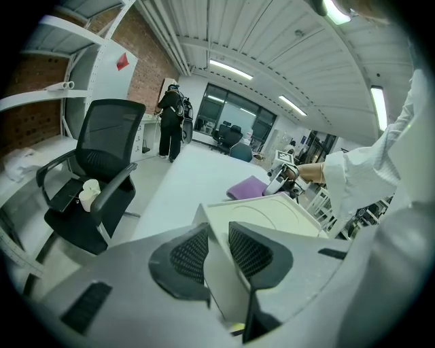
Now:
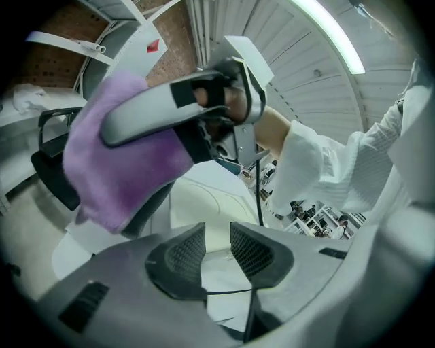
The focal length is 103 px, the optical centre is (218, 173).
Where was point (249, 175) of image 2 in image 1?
[260, 157]
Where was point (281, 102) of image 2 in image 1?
[271, 73]
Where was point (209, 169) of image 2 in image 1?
[227, 168]
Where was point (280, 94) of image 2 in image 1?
[267, 65]
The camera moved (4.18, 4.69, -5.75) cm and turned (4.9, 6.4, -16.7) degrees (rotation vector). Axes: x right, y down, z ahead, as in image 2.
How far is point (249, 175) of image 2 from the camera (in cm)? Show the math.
In image 1: (260, 157)
Lens distortion: small
Corrected for the turn = (260, 157) rotated by (-4.9, -6.4, 16.7) degrees = (249, 177)
Parallax in y = 177 - 175 = 2 px, too small to triangulate
Depth by eye ≈ 367.5 cm
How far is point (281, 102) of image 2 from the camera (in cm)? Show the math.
In image 1: (271, 73)
Lens distortion: too large to triangulate
Depth by eye ≈ 231.7 cm
